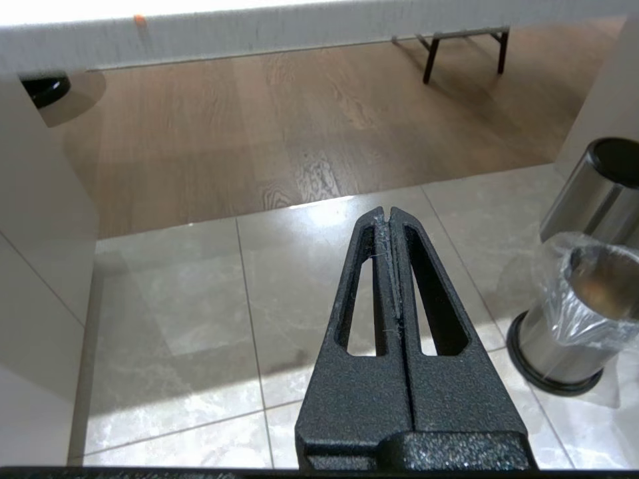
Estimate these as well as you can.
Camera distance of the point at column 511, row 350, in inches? ~40.9 in
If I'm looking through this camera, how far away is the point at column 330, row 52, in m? ~2.169 m
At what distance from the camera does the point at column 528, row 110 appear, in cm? ~180.0 cm
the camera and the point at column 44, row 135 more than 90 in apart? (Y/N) N
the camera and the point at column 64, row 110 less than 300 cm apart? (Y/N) Y
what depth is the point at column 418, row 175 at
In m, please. ~1.532 m
